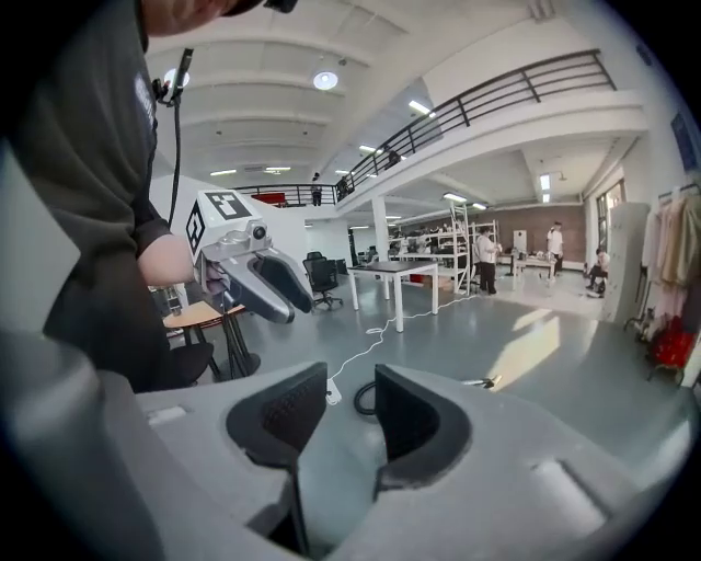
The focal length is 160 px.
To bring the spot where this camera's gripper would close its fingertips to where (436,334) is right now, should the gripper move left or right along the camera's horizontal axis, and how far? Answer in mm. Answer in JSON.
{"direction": "right", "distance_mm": 934}

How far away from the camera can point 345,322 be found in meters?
2.361

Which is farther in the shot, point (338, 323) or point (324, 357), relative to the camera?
point (338, 323)

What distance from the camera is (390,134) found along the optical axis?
4942 millimetres

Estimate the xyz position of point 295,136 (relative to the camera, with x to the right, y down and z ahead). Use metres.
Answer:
(-2.211, -5.573, 4.960)

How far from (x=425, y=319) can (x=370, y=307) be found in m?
0.999

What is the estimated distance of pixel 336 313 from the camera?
2715 millimetres

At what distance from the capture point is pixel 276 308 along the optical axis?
0.150m

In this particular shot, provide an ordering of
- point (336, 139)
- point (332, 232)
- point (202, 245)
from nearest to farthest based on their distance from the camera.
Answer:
1. point (202, 245)
2. point (336, 139)
3. point (332, 232)

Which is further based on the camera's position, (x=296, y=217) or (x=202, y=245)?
(x=296, y=217)

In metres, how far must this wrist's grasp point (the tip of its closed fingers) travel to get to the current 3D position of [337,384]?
1.346

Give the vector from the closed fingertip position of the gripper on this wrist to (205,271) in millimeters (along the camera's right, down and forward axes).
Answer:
(-176, -66, 59)

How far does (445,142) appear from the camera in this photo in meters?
2.051

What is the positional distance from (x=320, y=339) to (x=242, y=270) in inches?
77.24

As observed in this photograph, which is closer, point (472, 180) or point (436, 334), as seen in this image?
point (436, 334)

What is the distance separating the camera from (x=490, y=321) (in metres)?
1.666

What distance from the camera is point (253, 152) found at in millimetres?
5136

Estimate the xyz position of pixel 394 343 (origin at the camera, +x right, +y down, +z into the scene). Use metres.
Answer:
(0.445, 0.658, 1.661)

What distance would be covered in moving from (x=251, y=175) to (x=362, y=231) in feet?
19.115

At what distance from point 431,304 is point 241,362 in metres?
2.690

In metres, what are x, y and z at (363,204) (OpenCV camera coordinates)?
(0.306, -2.277, 4.622)

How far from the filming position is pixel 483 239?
3.035m

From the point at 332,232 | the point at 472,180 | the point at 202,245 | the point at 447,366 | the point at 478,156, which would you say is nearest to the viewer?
the point at 202,245

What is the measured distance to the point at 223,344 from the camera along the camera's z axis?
1960mm

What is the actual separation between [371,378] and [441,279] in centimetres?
273.5

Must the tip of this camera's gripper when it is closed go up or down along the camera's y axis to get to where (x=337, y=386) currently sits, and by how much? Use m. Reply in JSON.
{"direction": "down", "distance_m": 0.778}

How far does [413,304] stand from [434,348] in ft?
4.225
